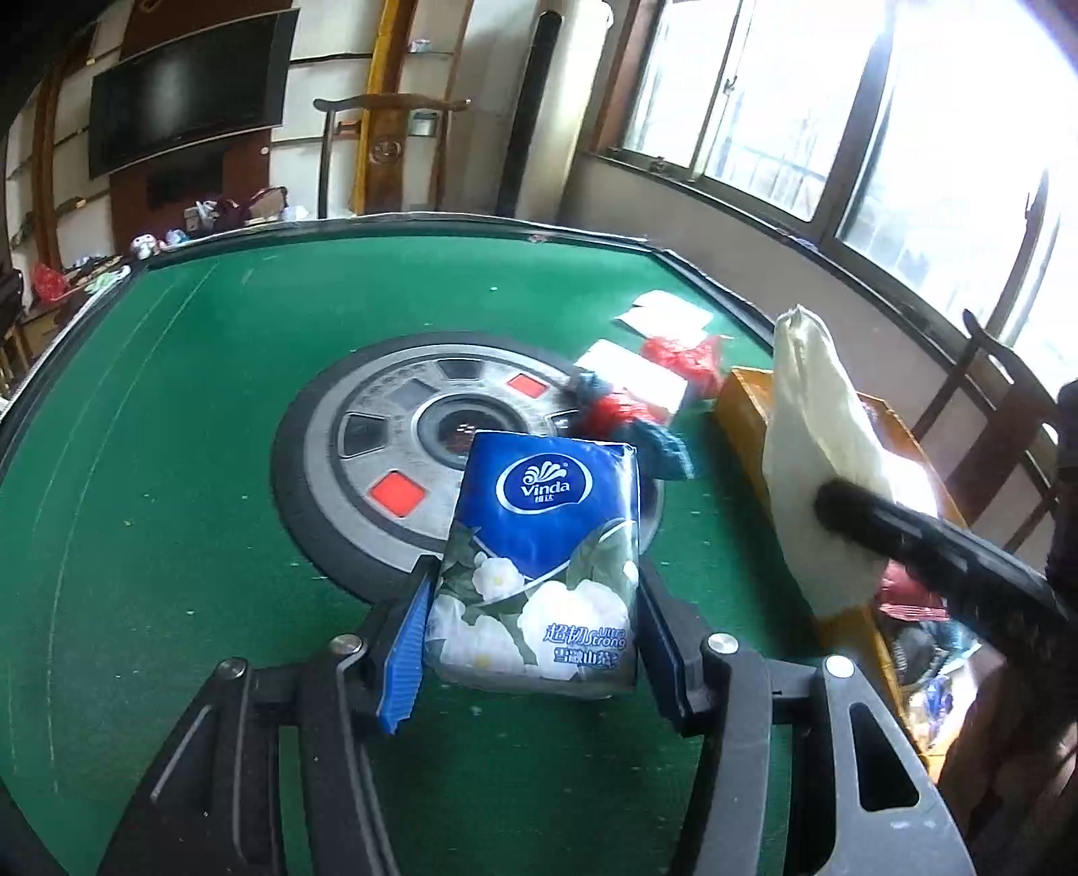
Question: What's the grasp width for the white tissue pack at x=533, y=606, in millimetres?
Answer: It's about 54 mm across.

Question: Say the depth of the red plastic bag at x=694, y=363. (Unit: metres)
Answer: I'd estimate 0.293 m.

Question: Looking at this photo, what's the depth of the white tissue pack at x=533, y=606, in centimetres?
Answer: 10.1 cm or so.

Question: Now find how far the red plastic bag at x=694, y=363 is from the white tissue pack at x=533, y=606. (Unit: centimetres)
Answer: Looks like 25.2 cm.

